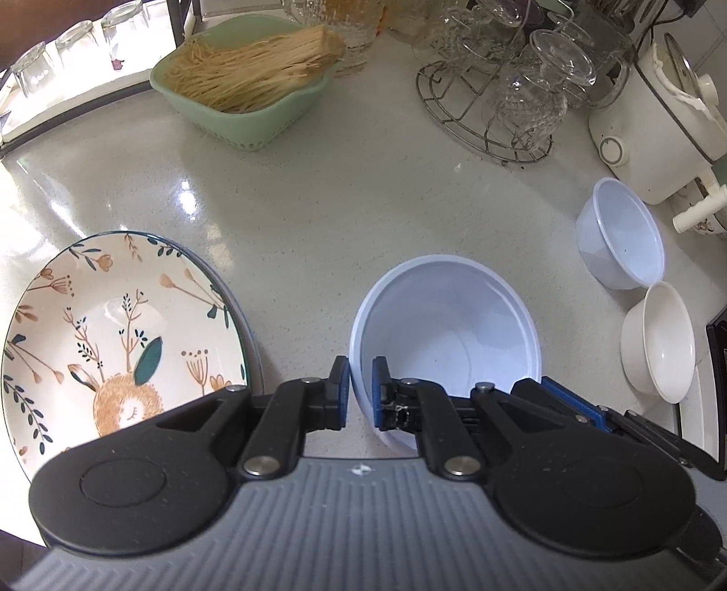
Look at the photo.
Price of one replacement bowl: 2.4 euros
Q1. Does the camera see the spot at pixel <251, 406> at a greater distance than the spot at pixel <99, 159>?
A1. No

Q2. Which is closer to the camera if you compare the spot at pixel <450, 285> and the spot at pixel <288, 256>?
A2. spot at pixel <450, 285>

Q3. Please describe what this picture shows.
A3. The picture shows a black gripper above a pale tabletop on which there are several bowls, a decorated plate, glassware and a container of thin, noodle-like strands.

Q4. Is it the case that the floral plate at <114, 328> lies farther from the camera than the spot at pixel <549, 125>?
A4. No

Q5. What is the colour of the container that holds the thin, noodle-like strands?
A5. The container is light green.

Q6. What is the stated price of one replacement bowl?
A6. The stated price of one replacement bowl is 2.4 euros.

